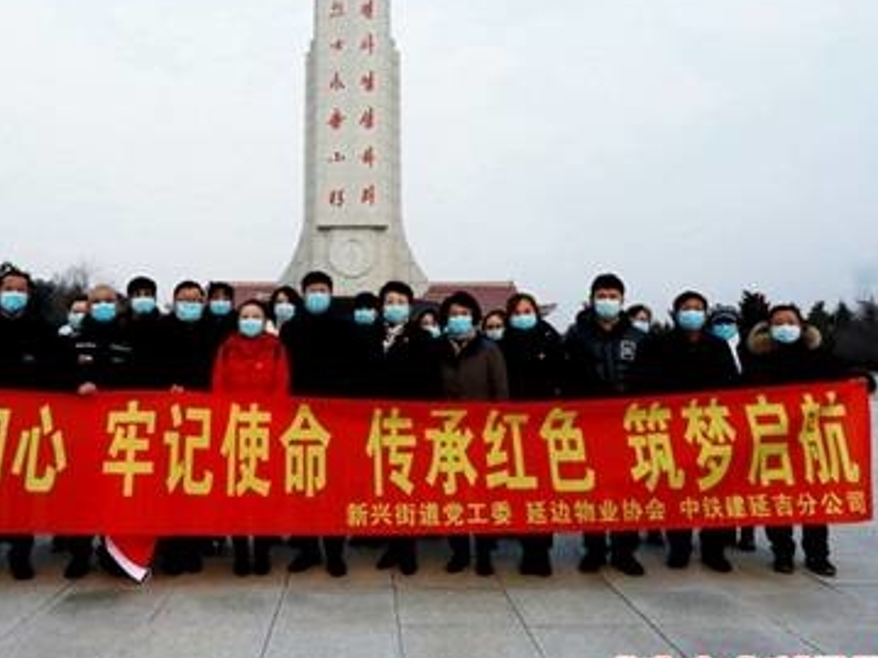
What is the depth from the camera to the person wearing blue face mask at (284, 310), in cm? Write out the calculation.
Opposite edges: (279, 286), (285, 329)
Physical size across the line of sight ≈ 29.7 cm
Size in the image = √((285 − 279)² + (329 − 286)²) = 43 px
Focal length ≈ 800 px
Depth = focal length × physical size ÷ size in the image = 800 × 29.7 ÷ 43 = 552.6 cm
